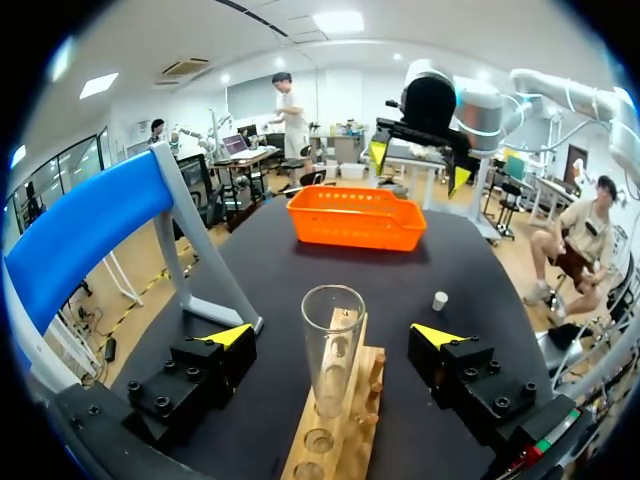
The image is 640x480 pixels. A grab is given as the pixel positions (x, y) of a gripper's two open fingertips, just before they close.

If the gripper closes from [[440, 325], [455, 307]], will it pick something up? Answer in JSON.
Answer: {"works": false, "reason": "misses"}

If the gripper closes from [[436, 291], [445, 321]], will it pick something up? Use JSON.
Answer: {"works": true}

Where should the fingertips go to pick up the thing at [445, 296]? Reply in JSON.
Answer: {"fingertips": [[426, 300], [448, 310]]}

